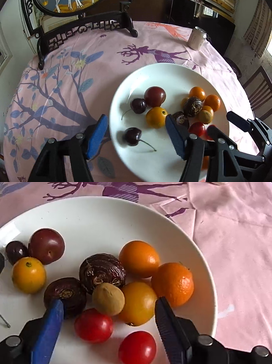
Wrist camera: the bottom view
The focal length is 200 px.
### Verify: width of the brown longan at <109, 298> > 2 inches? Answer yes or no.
No.

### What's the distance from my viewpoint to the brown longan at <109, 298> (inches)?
5.7 inches.

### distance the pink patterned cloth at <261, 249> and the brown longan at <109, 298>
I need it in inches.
9.0 inches.

